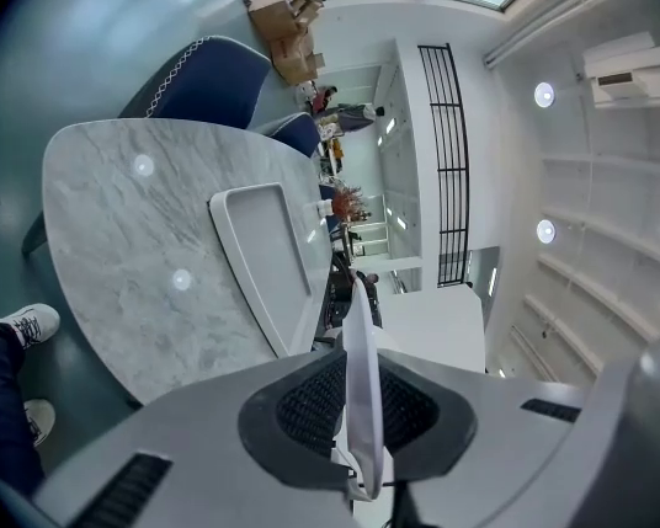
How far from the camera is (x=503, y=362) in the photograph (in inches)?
170.72

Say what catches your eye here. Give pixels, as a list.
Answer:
- plate (360,357)

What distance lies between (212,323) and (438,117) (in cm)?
473.8

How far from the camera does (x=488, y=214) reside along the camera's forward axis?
3413 millimetres

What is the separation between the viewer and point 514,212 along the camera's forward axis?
315.0 centimetres

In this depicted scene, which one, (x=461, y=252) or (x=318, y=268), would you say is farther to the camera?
(x=461, y=252)

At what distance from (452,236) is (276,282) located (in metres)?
4.631

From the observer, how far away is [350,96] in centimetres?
432.0

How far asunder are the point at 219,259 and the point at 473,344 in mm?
3819

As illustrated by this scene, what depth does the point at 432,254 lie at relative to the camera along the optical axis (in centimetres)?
405.5

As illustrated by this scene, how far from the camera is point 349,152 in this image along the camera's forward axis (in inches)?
218.81

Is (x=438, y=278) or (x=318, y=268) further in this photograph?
(x=438, y=278)

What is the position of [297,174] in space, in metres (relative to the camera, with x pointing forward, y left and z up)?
(0.710, 0.138, 0.364)

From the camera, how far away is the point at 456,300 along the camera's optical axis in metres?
3.563

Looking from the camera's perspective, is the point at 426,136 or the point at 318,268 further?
the point at 426,136

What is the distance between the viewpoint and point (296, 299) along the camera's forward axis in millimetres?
530

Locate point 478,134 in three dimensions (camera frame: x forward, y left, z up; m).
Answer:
(2.724, -3.114, 2.782)

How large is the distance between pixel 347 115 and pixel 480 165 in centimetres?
306.2
